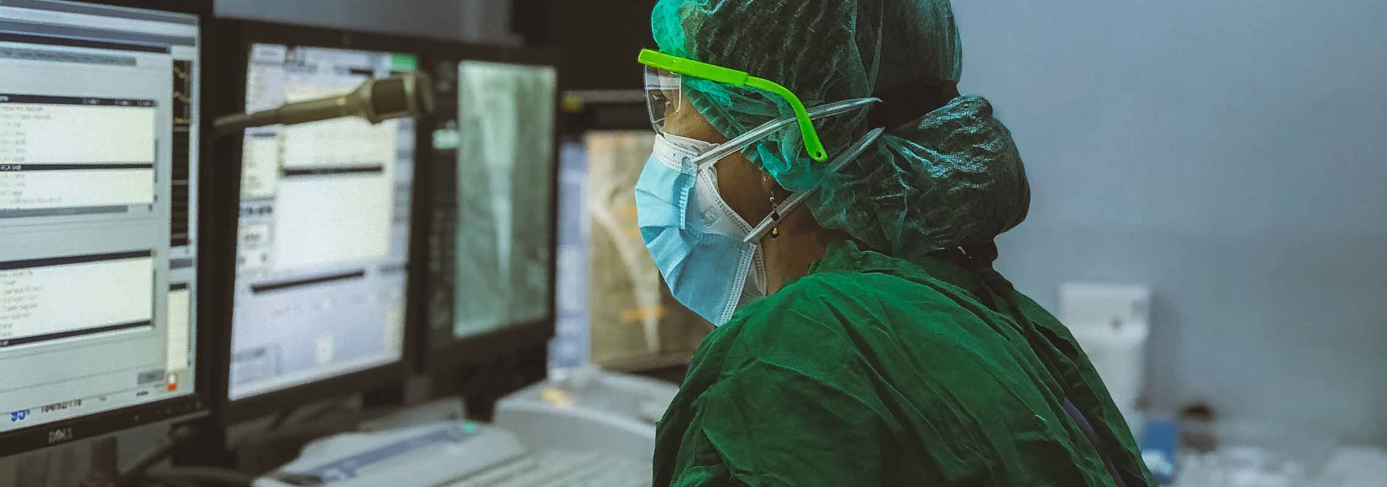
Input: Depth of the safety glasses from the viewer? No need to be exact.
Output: around 1.2 metres
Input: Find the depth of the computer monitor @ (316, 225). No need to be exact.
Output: around 1.5 metres
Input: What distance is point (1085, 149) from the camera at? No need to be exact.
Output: around 2.0 metres
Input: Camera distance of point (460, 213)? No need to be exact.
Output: around 1.7 metres
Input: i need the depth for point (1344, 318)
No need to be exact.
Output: around 1.9 metres
